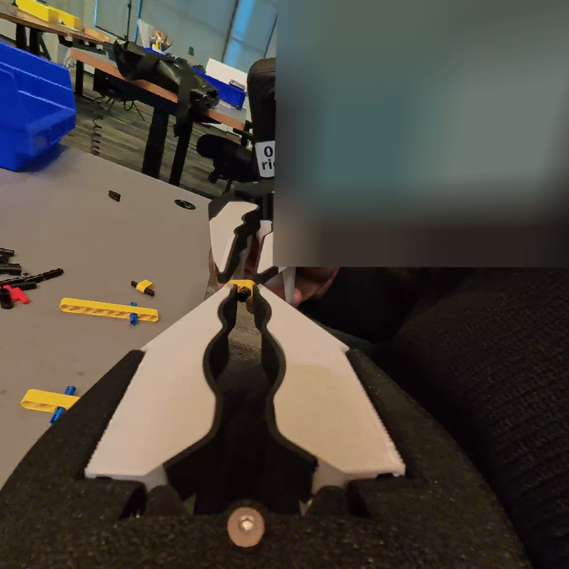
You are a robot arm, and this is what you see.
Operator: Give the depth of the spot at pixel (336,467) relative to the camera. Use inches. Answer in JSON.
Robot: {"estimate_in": 2.5}
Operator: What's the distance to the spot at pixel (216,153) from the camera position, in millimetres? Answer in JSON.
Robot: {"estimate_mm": 2144}
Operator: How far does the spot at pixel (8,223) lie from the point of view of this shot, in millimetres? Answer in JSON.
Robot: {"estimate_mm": 283}
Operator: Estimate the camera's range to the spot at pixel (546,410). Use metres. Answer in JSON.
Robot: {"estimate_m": 0.162}
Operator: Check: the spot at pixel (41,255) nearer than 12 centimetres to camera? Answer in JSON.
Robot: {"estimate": false}
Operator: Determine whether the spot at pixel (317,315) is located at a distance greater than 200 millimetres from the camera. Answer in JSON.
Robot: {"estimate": true}
